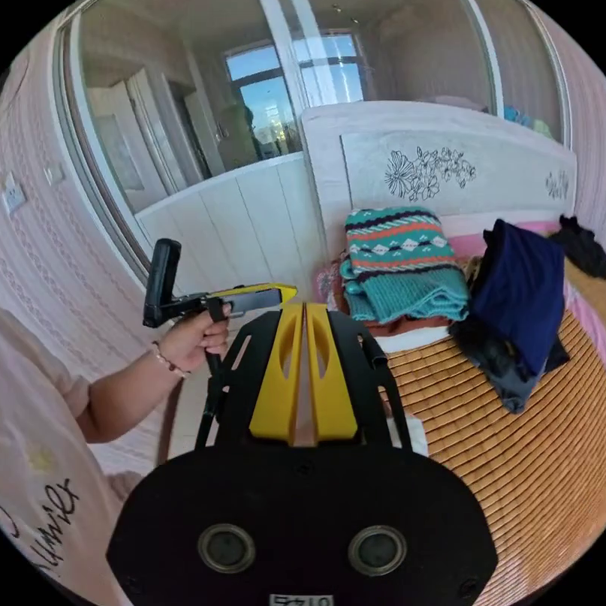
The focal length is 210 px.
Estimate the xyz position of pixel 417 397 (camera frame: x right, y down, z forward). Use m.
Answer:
(0.205, 0.170, 0.324)

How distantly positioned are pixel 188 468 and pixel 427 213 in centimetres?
74.5

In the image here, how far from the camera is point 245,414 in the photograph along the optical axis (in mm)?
62

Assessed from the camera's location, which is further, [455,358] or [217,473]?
[455,358]

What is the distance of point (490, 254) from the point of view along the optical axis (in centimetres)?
32.7

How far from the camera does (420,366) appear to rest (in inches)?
14.30

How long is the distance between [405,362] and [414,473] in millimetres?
388

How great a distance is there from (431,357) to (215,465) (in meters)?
0.435

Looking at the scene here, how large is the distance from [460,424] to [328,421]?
14.66 inches

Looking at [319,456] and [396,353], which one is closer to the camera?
[319,456]

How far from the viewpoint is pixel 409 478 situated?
1.52 inches

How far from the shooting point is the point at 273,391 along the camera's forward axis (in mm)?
70

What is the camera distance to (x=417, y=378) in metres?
0.349

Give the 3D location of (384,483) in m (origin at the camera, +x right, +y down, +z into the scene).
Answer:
(0.020, 0.045, 0.039)

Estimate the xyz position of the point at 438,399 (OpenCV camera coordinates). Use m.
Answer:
(0.243, 0.173, 0.309)

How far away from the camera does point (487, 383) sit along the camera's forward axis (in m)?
0.292

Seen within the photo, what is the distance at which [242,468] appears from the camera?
0.043m

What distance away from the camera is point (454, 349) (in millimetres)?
362

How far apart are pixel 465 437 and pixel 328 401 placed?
14.64 inches
